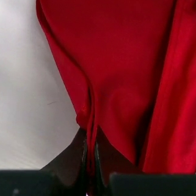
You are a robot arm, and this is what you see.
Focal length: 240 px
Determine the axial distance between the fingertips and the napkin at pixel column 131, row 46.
78 millimetres
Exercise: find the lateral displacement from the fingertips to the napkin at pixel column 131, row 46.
34 millimetres right
